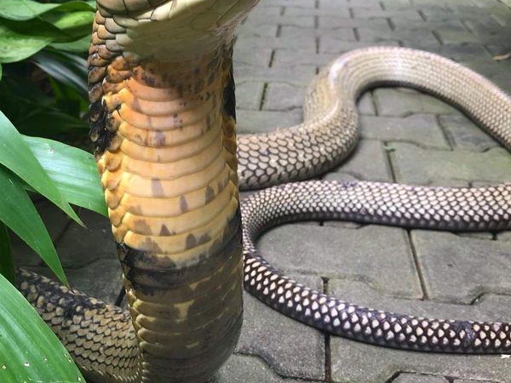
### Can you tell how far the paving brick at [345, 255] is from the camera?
851 millimeters.

